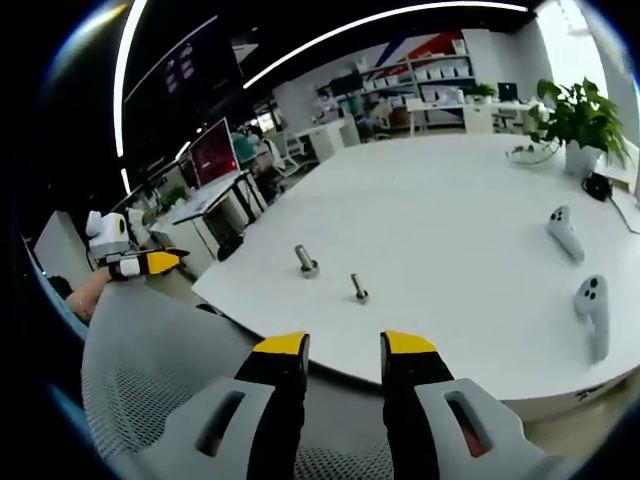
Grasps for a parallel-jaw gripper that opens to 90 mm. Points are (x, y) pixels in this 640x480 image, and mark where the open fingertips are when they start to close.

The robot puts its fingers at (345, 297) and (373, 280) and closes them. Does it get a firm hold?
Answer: Yes

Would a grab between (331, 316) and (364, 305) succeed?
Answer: No

